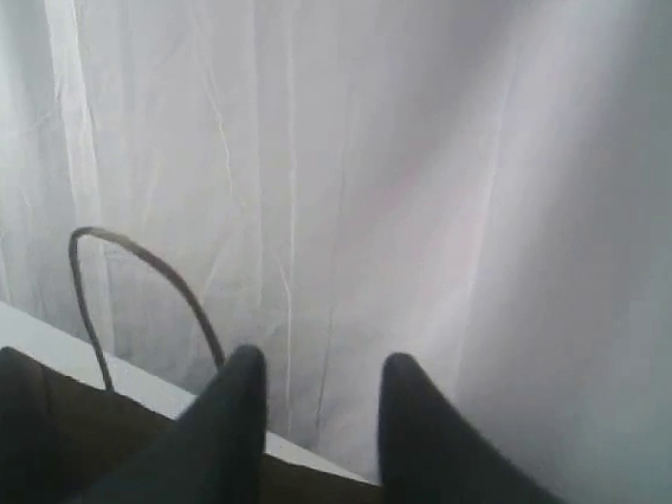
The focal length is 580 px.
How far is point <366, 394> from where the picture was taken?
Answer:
65.3 centimeters
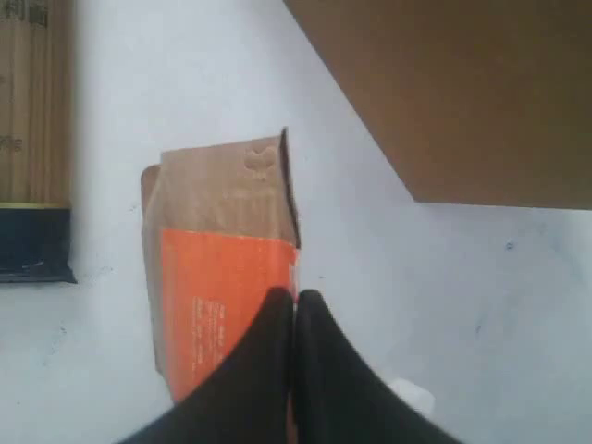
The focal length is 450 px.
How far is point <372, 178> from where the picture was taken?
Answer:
32.0 centimeters
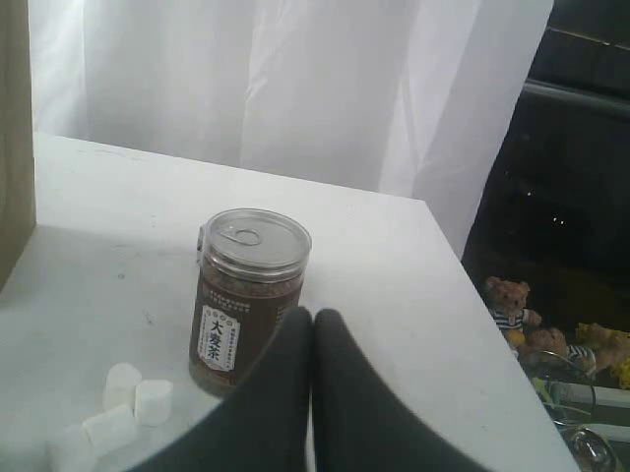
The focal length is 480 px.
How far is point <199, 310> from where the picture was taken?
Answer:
34.1 centimeters
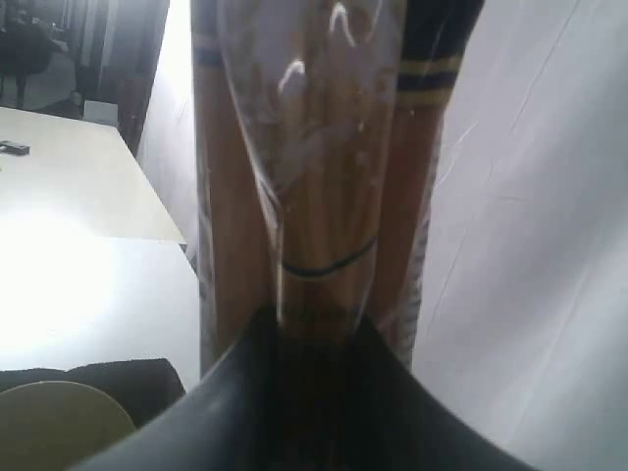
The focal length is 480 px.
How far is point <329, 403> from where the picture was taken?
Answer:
9.9 centimeters
